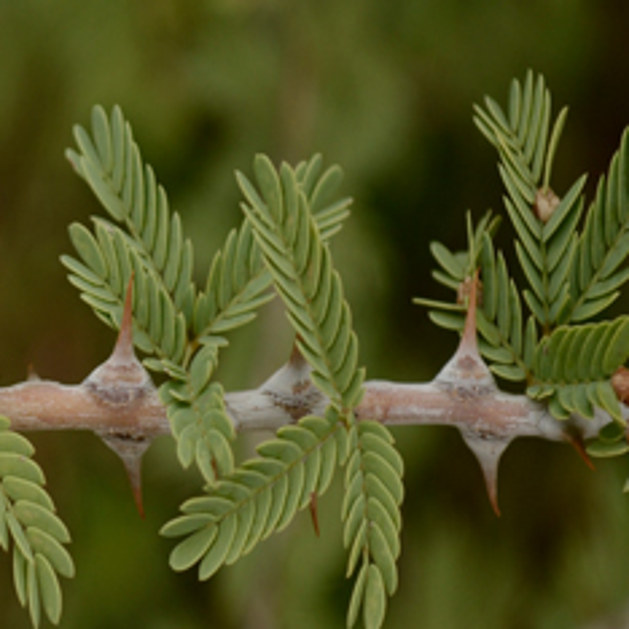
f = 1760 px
Query: please estimate depth for the paired thorn located at column 127, row 393
Reply in plain English.
Result: 5.2 inches, roughly.
Query: Depth estimate for the point at column 369, row 471, please. Reply in plain English.
Result: It's 5.2 inches away.
Query: For this image, determine the depth of the point at column 181, row 310. Reply in plain English.
Result: Around 5.4 inches.
Query: What's the 3D distance the paired thorn located at column 127, row 393 to the point at column 181, row 310? Reply in plain English.
Result: Around 0.3 inches.
Query: Give me the depth of the point at column 103, row 275. Reply in plain English.
Result: The point at column 103, row 275 sits about 5.3 inches away.
Query: What's the z-distance of the point at column 563, row 409 from the camera? Reply in plain English.
Result: I'd estimate 5.2 inches.
